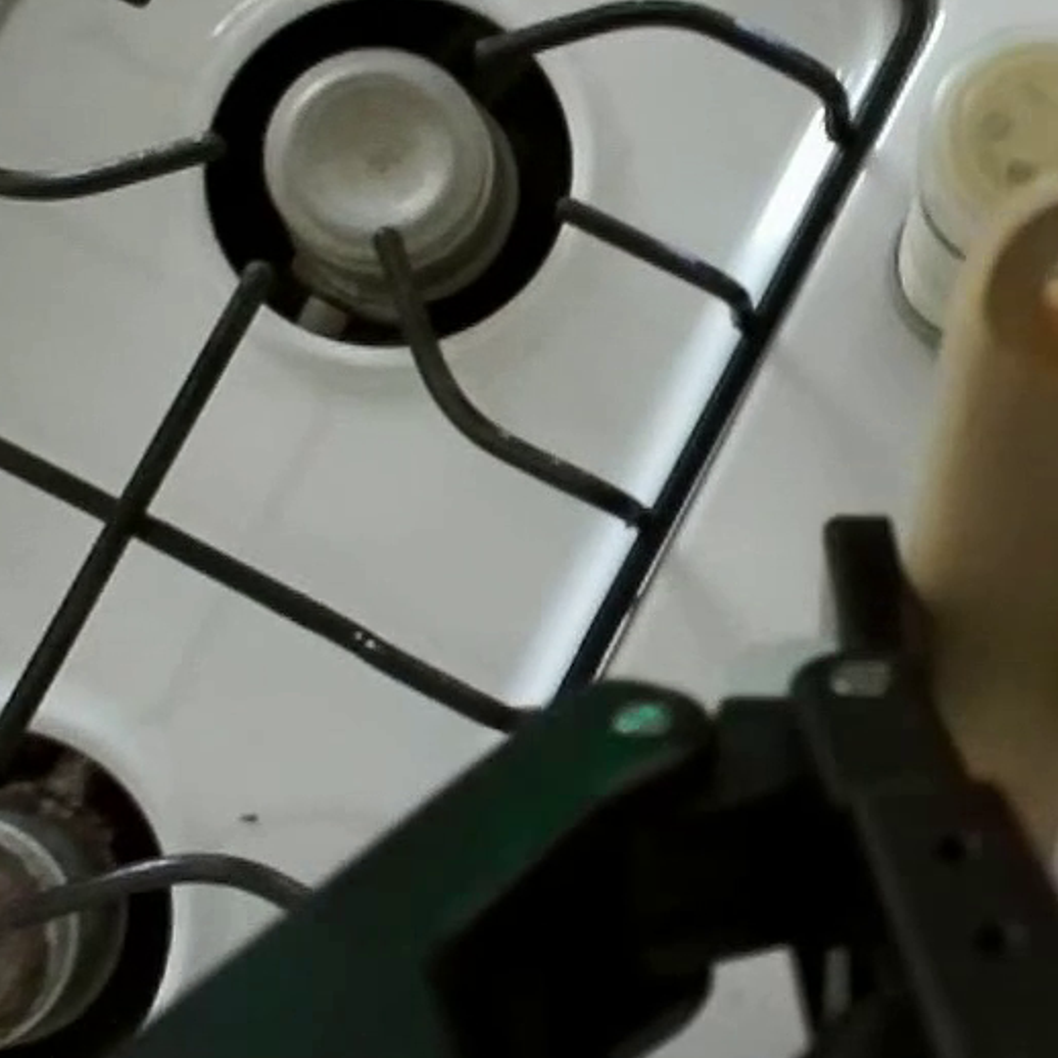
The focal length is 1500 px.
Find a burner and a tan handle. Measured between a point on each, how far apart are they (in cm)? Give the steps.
Burner: at (372, 137), depth ≈ 39.8 cm
Tan handle: at (1026, 536), depth ≈ 14.6 cm
Gap in the image plane ≈ 15.3 cm
Depth gap = 39.8 − 14.6 = 25.2 cm
Total distance = √(gap in the image plane² + depth gap²) = √(15.3² + 25.2²) = 29.5 cm
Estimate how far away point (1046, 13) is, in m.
0.393
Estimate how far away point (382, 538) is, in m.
0.394
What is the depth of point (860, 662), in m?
0.130
